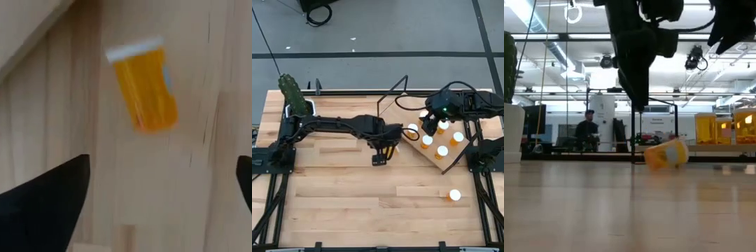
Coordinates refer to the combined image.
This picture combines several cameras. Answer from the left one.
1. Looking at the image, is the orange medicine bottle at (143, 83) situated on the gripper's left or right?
Left, no doubt.
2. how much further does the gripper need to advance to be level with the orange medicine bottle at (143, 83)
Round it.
Close to 4 inches.
